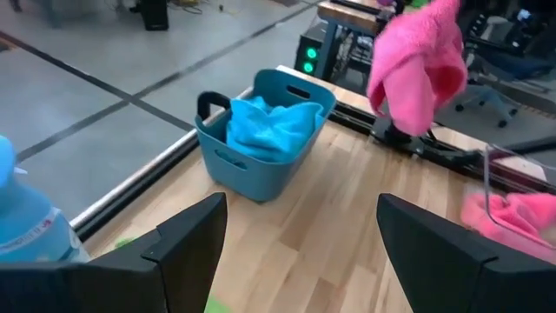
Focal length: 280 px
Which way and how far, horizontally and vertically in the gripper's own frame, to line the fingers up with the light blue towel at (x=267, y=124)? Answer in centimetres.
Left 3.6 cm and down 6.6 cm
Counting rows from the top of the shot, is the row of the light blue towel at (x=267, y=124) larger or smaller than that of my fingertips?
Smaller
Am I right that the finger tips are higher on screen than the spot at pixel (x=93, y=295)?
Yes
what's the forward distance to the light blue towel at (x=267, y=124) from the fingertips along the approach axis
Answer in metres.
0.429 m
